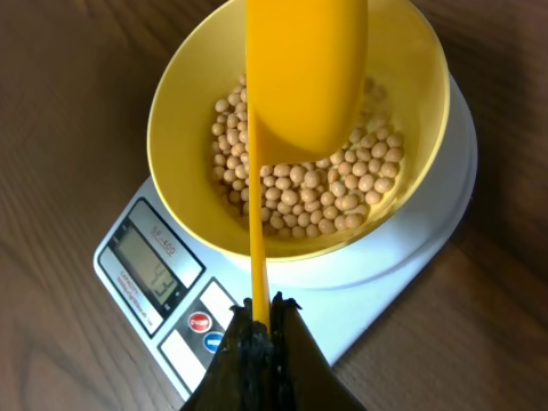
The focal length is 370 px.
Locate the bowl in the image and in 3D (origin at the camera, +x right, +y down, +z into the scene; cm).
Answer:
(178, 126), at (-4.4, -3.7, 16.9)

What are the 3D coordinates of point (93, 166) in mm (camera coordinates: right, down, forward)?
(-140, -30, 278)

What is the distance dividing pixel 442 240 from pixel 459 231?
24 millimetres

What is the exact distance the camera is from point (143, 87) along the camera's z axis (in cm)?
28.1

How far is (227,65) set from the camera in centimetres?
17.8

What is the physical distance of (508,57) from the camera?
0.659ft

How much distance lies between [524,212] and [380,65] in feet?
0.324

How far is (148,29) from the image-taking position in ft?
0.965

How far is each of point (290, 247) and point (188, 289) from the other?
7.9 cm

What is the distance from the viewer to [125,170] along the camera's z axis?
267mm

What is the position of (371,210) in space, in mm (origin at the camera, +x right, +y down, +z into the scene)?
(41, 2, 160)

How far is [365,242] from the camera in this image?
0.535ft

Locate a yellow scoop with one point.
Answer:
(304,80)

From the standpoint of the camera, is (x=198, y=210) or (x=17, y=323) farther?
(x=17, y=323)

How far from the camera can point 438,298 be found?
18.3 cm

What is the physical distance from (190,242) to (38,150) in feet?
0.630

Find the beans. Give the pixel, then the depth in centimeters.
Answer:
(315, 188), 16.7 centimeters

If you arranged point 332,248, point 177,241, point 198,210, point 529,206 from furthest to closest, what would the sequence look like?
point 177,241
point 529,206
point 198,210
point 332,248

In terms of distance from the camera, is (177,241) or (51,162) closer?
(177,241)

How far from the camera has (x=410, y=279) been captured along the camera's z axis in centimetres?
17.1
